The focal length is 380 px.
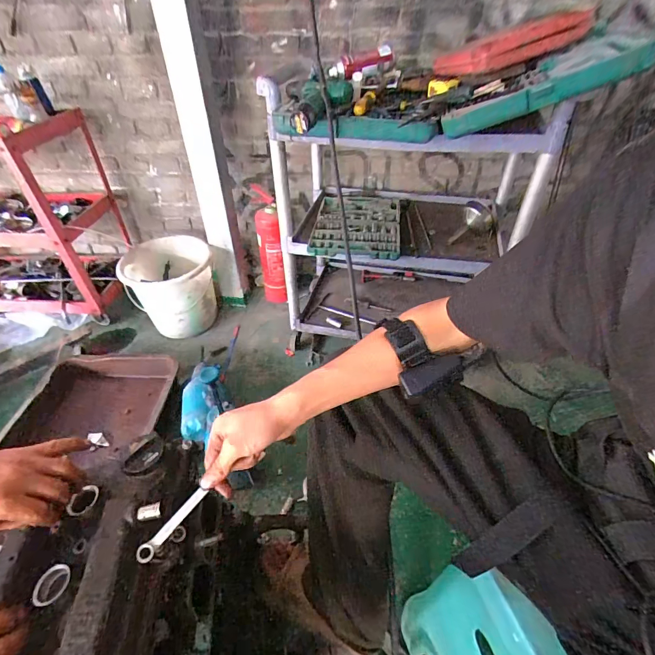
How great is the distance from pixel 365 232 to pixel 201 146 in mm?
623

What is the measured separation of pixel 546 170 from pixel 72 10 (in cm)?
148.3

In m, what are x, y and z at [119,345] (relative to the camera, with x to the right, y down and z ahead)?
(-0.861, 0.075, 1.565)

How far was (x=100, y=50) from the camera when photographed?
1278 millimetres

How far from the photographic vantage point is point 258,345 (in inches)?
62.47

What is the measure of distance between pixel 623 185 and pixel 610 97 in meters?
0.32

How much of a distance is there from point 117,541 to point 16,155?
48.30 inches

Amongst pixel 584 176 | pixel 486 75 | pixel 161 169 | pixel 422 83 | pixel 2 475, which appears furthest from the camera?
pixel 161 169

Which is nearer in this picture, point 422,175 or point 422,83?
point 422,83

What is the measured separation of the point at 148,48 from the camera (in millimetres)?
1272

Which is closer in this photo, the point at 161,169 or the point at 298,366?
the point at 298,366

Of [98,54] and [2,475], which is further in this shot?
[98,54]

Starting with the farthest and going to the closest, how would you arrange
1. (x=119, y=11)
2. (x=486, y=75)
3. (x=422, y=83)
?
(x=119, y=11), (x=422, y=83), (x=486, y=75)

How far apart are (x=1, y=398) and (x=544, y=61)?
1.91 meters

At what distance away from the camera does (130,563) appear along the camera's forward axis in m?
0.39

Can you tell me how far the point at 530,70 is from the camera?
0.92 metres

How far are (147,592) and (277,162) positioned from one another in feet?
3.33

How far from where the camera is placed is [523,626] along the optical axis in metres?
0.45

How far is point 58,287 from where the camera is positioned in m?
1.58

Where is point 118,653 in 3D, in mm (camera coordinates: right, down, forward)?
(-199, 310, 360)

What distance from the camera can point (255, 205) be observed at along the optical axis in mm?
1614

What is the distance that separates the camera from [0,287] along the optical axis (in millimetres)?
1572

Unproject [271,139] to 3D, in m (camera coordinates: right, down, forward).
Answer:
(-0.153, -0.514, 1.037)
